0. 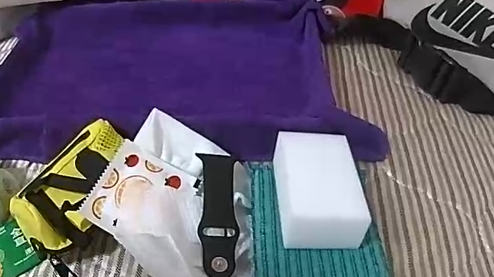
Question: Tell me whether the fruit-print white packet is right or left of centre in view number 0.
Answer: Left

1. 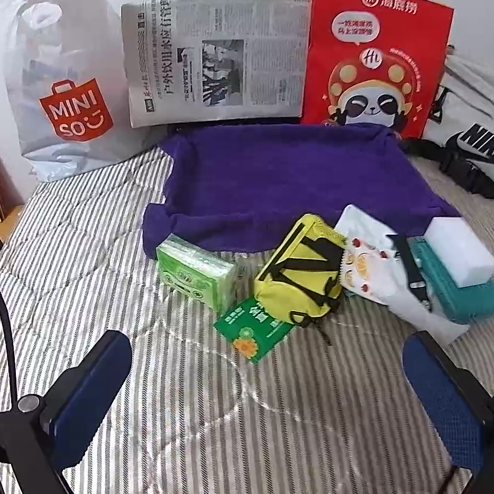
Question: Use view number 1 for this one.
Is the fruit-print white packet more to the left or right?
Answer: Right

